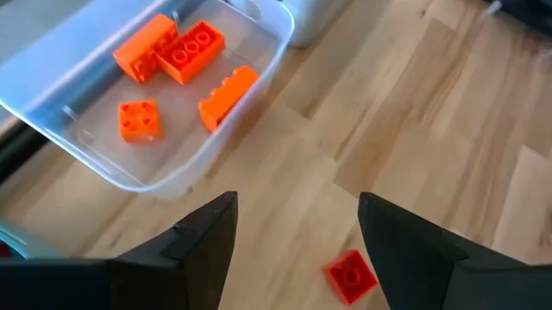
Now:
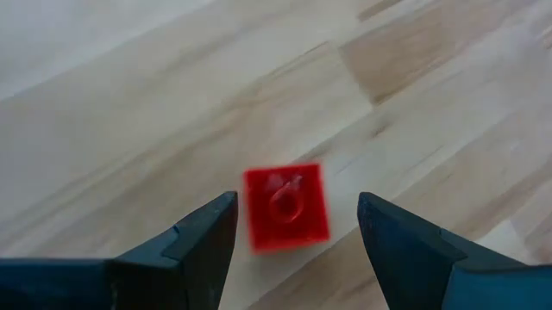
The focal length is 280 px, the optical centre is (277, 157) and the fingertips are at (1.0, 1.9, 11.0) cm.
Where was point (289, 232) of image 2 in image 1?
[357, 293]
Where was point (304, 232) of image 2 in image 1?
[363, 291]
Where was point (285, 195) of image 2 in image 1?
[349, 271]
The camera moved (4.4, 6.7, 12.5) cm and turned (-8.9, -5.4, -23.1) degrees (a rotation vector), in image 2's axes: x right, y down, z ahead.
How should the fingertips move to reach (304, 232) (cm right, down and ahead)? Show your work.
In image 1: (363, 291)
Lens distortion: small
With the camera's turn undone = (363, 291) rotated by (8.9, 5.4, 23.1) degrees = (336, 271)
Shift in y = 271 - 232 = 39 px
Pixels from centre = 271 - 157 = 114 px
Depth = (focal length * move down - pixels from centre * move ahead) / shift = (280 * 6.7 - 114 * 12.5) / 39 = (1876 - 1425) / 39 = 451 / 39 = 11.6 cm
Right of the camera = (x - centre x) * depth / focal length = (304 - 277) * 11.6 / 280 = 1.1 cm
Down from the camera = (y - centre y) * depth / focal length = (232 - 157) * 11.6 / 280 = 3.1 cm
From the fingertips = (right, down, depth) - fingertips = (1.1, 3.1, 11.6) - (1.0, 1.9, 11.0) = (0.1, 1.2, 0.6) cm
If I closed now, would that point be between the fingertips? maybe
